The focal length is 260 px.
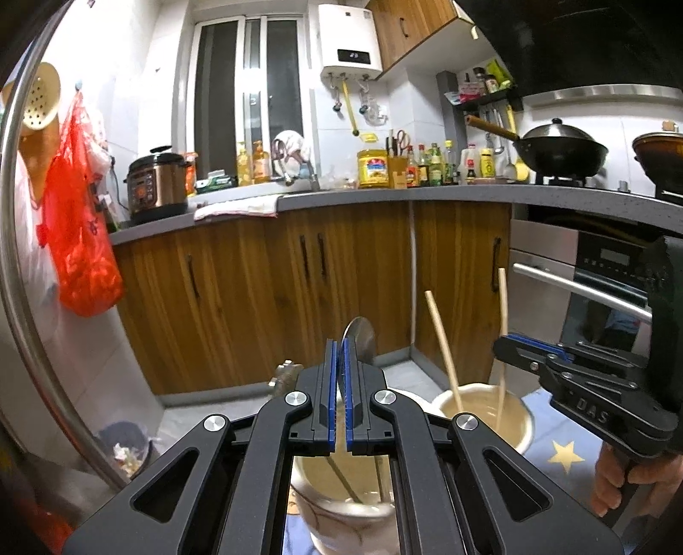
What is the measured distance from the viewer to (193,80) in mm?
1091

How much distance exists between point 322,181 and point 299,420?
4.447 feet

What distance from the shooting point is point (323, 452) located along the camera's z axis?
0.220 ft

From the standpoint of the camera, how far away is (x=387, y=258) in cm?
102.3

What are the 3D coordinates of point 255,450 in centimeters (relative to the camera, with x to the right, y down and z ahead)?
(-2.2, 4.4, 5.5)

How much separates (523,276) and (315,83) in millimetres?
1463

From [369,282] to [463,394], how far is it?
852mm

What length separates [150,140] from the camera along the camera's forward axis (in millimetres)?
928

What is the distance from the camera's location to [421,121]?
3.969 feet

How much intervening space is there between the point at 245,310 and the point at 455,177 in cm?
114.6

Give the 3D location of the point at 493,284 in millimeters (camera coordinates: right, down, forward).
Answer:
(423, 7, 650)

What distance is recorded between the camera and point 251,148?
134.8 centimetres

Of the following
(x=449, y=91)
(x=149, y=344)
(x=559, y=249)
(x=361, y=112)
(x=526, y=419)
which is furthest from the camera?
(x=361, y=112)

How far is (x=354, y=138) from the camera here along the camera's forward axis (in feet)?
4.461

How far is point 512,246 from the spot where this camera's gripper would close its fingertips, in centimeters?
62.5

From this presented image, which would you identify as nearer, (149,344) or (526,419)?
(526,419)

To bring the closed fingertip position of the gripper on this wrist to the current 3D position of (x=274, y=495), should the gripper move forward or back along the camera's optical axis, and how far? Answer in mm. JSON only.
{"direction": "back", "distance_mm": 87}

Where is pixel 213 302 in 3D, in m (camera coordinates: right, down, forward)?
(-0.460, 0.071, 0.859)

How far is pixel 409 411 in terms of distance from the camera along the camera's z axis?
2.80 inches

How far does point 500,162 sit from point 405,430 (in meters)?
1.400

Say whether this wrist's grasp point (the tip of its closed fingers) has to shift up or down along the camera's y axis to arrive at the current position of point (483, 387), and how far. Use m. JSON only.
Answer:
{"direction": "down", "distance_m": 0.049}

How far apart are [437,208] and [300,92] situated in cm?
126.7

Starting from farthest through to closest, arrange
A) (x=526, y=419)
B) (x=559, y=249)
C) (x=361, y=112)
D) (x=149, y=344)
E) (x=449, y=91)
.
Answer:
1. (x=361, y=112)
2. (x=449, y=91)
3. (x=149, y=344)
4. (x=559, y=249)
5. (x=526, y=419)

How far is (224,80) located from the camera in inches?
46.23

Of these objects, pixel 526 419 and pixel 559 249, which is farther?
pixel 559 249

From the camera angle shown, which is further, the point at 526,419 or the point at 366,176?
the point at 366,176

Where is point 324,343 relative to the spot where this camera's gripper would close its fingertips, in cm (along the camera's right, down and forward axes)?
(-7.2, 21.1, 91.2)
